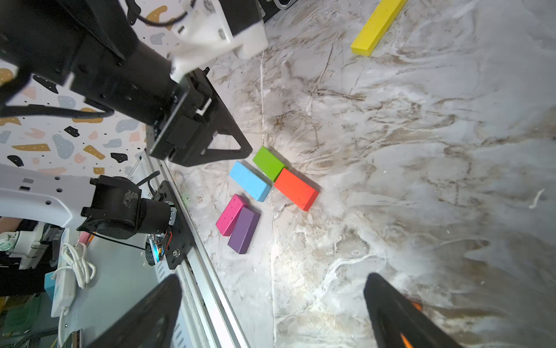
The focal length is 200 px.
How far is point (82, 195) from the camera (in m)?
0.300
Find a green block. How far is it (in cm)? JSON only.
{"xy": [265, 160], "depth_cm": 31.1}
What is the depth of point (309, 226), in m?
0.254
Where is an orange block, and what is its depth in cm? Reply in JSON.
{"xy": [290, 185], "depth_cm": 27.1}
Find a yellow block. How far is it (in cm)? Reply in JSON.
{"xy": [385, 13], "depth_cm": 26.8}
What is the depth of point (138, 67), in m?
0.143
